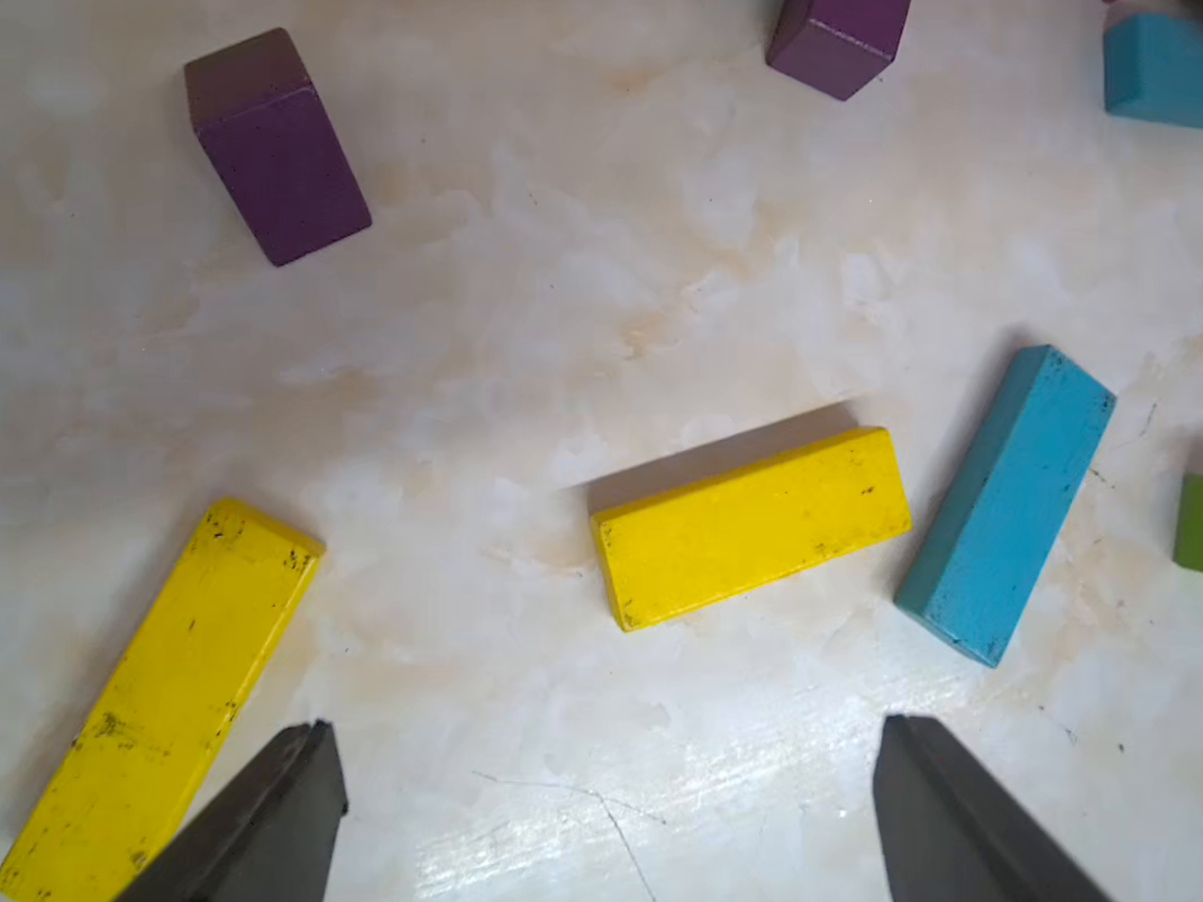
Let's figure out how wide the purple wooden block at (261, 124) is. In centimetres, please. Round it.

About 3cm, judging by the image.

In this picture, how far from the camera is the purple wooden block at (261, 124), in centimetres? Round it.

About 18cm from the camera.

